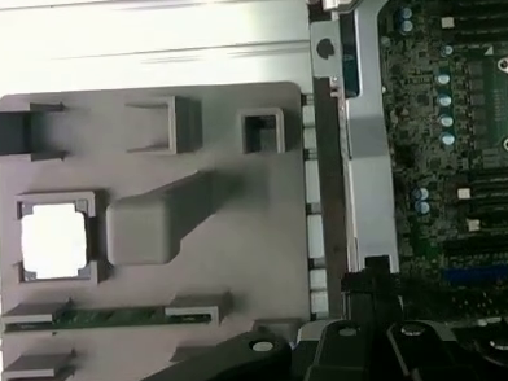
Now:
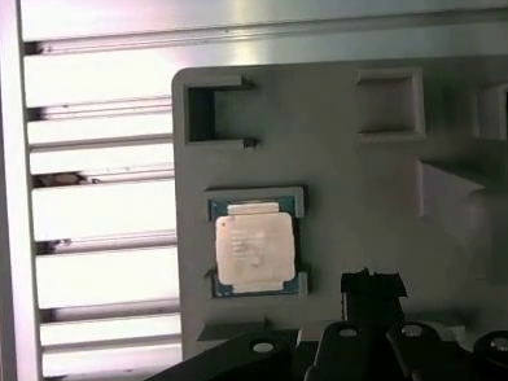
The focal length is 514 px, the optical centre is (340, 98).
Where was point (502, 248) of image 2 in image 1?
[118, 236]
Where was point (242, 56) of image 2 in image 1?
[59, 82]
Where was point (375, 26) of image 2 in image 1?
[169, 59]
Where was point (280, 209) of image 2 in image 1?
[76, 209]
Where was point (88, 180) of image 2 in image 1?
out of view
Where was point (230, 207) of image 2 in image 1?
[34, 208]
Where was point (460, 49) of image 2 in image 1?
[238, 79]
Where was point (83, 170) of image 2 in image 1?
out of view
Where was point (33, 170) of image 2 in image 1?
out of view
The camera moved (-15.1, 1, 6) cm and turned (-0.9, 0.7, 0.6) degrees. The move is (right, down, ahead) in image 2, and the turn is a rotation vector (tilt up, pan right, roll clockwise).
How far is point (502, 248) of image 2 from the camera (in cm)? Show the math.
Match in image 1: (118, 236)
Lens distortion: small
With the camera's turn undone = (118, 236) rotated by (0.9, -0.7, -0.6) degrees = (113, 230)
Parallax in x = 113 - 502 = -389 px
Pixels from centre = 113 - 340 = -227 px
Depth = (focal length * move right - pixels from centre * move ahead) / parallax = (514 * (-15.1) - (-227) * 6) / (-389) = (-7761.4 - (-1362)) / (-389) = -6399.4 / (-389) = 16.5 cm
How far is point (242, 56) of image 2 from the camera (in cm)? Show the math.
Match in image 1: (59, 82)
Lens distortion: small
With the camera's turn undone = (59, 82) rotated by (0.9, -0.7, -0.6) degrees = (50, 77)
Parallax in x = 50 - 242 = -192 px
Pixels from centre = 50 - 340 = -290 px
Depth = (focal length * move right - pixels from centre * move ahead) / parallax = (514 * (-15.1) - (-290) * 6) / (-192) = (-7761.4 - (-1740)) / (-192) = -6021.4 / (-192) = 31.4 cm
